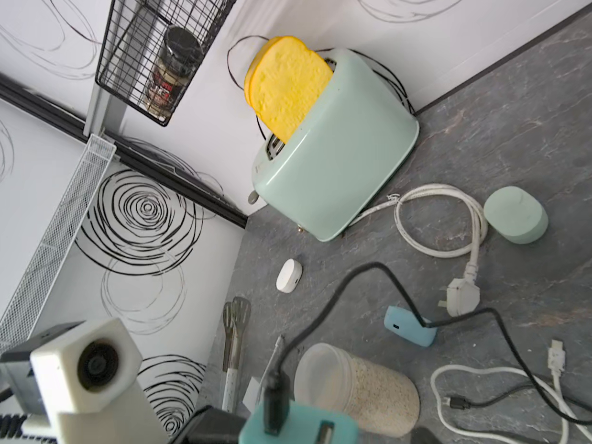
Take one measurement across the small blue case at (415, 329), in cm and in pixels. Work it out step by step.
True size ≈ 6.0 cm
Opposite edges: (386, 312), (433, 339)
Apparent size = √((433 - 386)² + (339 - 312)²) = 54 px
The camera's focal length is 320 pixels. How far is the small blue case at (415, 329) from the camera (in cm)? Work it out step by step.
Distance from the camera = focal length × true size / apparent size = 320 × 6.0 / 54 = 35.6 cm
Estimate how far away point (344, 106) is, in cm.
44.7
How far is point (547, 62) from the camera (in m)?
0.423
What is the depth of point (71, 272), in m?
0.714
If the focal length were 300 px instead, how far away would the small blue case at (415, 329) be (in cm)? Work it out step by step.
Distance from the camera = focal length × true size / apparent size = 300 × 6.0 / 54 = 33.3 cm
